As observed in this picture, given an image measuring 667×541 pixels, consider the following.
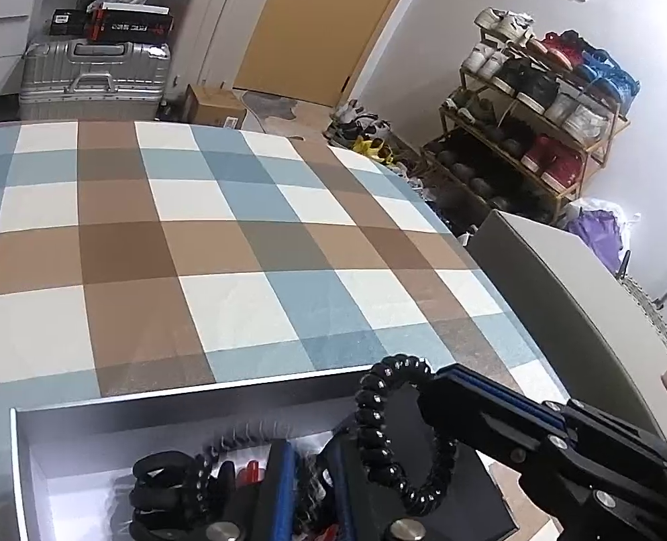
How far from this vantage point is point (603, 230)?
118.2cm

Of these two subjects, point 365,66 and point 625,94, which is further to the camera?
point 365,66

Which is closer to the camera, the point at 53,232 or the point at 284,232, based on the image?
the point at 53,232

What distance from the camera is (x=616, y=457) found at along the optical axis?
0.12m

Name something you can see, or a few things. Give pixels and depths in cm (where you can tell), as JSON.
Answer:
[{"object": "checked cloth", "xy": [111, 269], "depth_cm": 23.8}, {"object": "blurred black coil band", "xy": [239, 438]}, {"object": "silver suitcase", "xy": [91, 75], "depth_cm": 100.3}, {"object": "open grey box", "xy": [178, 393], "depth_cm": 12.9}, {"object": "shoe rack", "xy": [534, 115], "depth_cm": 136.8}]

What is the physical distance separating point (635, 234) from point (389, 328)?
142.4 centimetres

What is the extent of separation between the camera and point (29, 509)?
0.275 ft

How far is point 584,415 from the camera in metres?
0.14

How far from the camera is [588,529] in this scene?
3.01 inches

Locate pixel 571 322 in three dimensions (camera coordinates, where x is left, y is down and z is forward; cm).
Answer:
(-27.7, 4.8, 42.2)

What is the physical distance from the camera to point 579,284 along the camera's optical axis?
48.3 centimetres

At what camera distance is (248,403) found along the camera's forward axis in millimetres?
153

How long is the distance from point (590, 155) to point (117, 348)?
1.56 m

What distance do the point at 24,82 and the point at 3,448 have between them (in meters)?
1.28

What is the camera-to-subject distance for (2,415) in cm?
14.0

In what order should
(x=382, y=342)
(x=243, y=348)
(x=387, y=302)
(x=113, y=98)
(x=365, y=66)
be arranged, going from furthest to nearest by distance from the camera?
1. (x=365, y=66)
2. (x=113, y=98)
3. (x=387, y=302)
4. (x=382, y=342)
5. (x=243, y=348)

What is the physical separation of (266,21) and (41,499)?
87.13 inches

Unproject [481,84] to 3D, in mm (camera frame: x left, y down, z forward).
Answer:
(-627, -823, 1576)
